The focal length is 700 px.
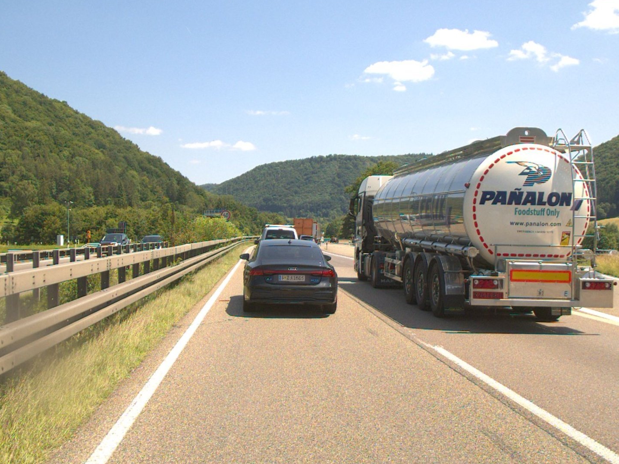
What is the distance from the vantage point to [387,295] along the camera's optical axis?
17.8 m

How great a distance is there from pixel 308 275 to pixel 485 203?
3.39 meters

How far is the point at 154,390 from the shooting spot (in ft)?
22.8

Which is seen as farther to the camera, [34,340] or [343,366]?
[343,366]

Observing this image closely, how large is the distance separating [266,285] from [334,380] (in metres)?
5.47

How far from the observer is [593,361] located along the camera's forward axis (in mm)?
8934

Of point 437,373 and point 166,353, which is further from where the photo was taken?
point 166,353

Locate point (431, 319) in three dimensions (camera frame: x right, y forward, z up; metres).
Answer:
(2.26, 12.99, -1.54)

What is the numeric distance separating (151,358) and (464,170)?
734 cm

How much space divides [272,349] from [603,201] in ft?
21.1

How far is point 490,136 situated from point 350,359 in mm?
7617

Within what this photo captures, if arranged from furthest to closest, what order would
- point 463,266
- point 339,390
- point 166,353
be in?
1. point 463,266
2. point 166,353
3. point 339,390

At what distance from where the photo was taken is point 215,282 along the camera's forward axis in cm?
2058

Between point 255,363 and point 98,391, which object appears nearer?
point 98,391

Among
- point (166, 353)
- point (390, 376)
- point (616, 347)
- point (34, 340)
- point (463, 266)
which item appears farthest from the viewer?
point (463, 266)

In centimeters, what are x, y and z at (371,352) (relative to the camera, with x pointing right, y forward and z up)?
(81, 925, -151)

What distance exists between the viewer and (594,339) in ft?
35.7

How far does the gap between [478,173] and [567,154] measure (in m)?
1.48

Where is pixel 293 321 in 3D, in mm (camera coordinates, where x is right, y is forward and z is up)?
(-289, 12252, -1502)

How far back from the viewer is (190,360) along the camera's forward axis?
8.34 metres

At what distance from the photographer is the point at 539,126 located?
12.1 metres

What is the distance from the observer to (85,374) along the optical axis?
21.5 feet

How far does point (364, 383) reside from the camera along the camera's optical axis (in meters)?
7.28
